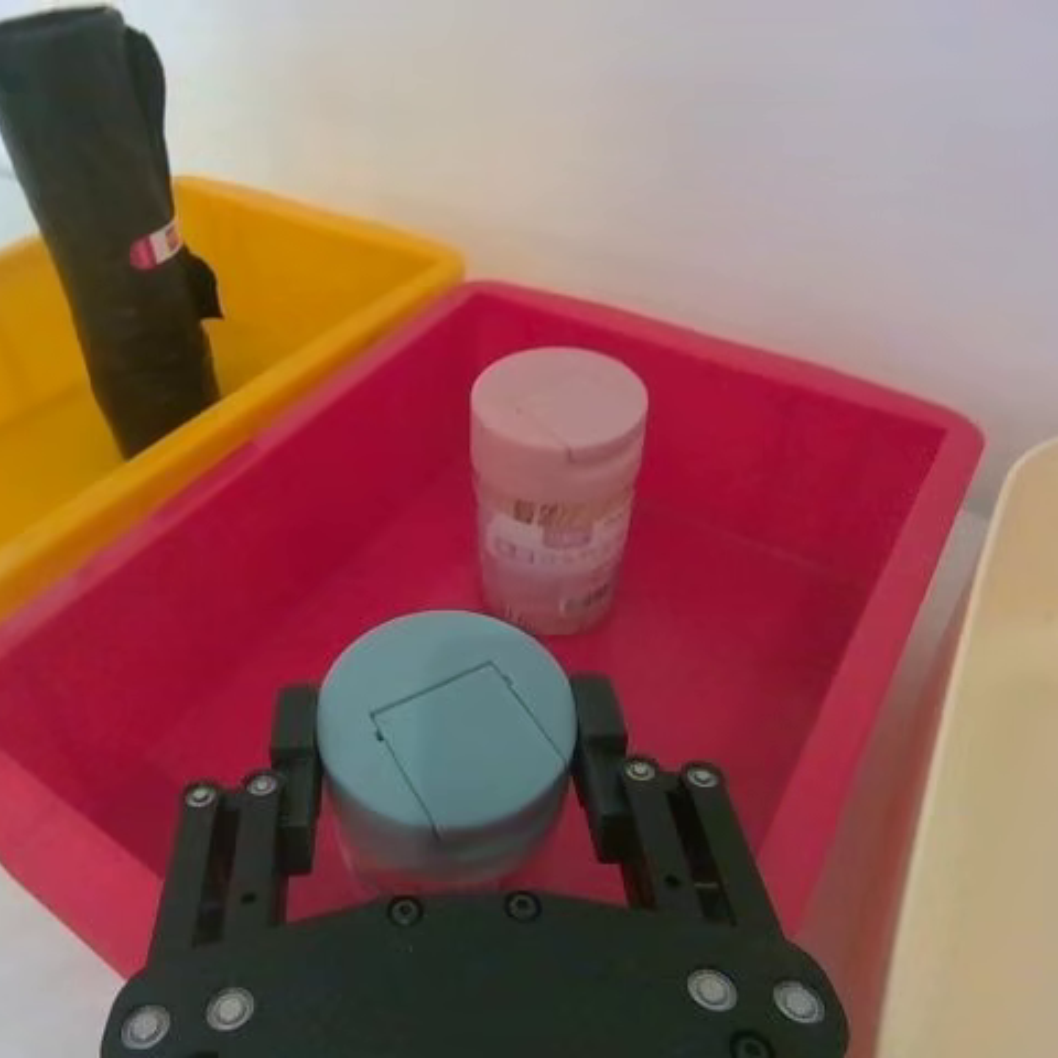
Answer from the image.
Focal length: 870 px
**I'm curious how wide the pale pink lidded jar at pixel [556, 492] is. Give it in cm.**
Probably around 5 cm.

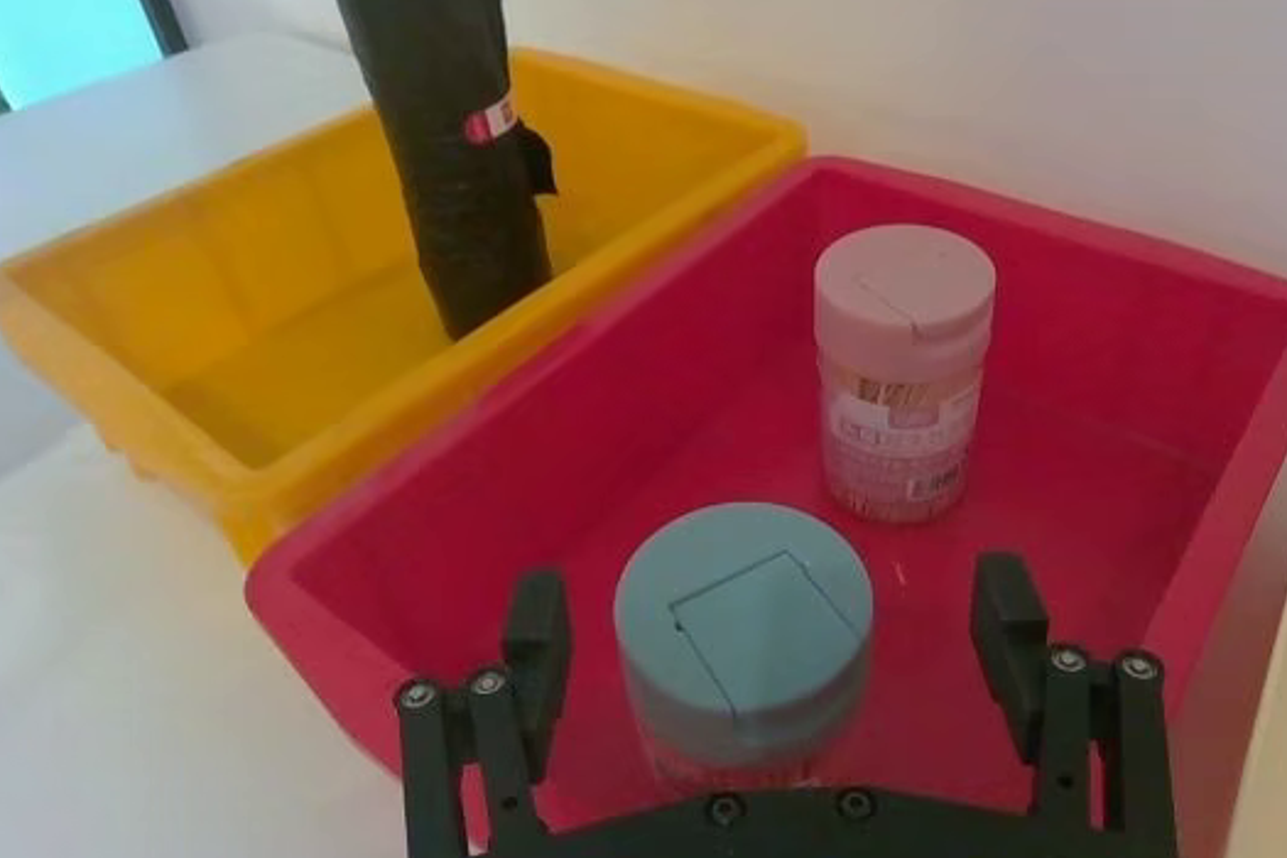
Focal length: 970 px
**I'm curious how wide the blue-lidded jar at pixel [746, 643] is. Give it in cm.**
Probably around 5 cm.

